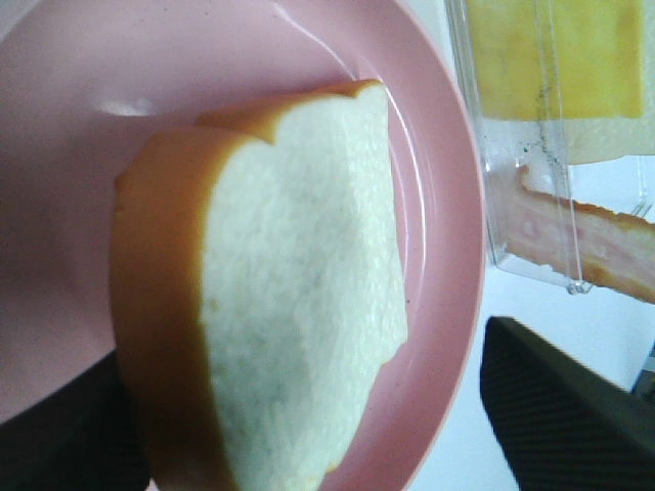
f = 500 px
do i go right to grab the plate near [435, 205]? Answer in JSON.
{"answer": true}
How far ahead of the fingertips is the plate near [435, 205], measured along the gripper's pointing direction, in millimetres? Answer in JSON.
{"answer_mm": 116}
